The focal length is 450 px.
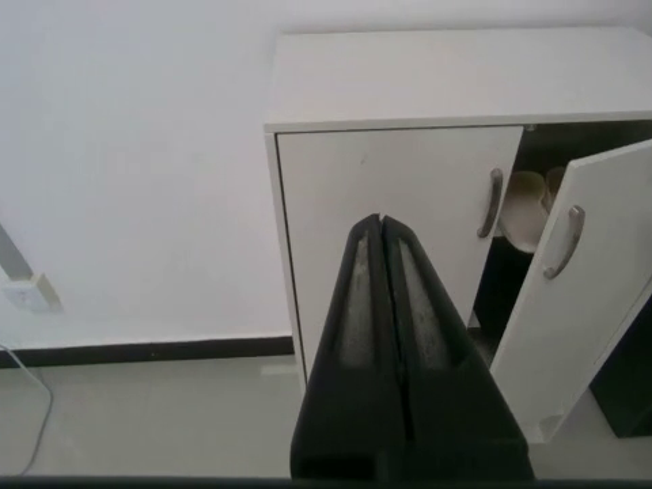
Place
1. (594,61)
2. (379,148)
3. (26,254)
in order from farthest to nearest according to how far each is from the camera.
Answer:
(26,254), (594,61), (379,148)

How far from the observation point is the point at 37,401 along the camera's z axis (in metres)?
0.991

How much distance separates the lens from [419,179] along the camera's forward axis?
43.0 cm

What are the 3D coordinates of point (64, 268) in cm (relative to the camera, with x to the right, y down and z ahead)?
(-48.4, 4.4, 85.4)

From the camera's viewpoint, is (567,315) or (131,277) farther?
(131,277)

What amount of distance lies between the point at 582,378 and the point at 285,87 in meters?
0.635

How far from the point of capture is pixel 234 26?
58.7cm

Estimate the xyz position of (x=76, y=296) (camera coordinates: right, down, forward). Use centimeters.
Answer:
(-49.1, 10.3, 90.7)

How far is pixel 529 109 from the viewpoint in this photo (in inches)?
15.58

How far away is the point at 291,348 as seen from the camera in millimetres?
1028

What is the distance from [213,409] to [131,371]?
0.731 ft

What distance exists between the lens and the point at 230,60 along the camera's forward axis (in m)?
0.613

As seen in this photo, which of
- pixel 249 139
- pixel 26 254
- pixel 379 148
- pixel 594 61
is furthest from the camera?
pixel 26 254

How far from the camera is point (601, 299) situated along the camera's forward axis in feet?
1.796

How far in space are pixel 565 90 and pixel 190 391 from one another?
90.2 centimetres

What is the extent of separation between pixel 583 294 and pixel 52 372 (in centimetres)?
108.2

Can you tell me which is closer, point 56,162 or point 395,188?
point 395,188

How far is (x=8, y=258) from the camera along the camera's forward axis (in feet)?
2.694

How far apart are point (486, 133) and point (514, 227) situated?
0.198 metres

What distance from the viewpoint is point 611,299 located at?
556 mm

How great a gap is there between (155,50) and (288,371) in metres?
0.689

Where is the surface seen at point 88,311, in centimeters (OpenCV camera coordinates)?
(-48.2, 13.7, 93.6)

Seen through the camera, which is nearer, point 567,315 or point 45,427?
point 567,315
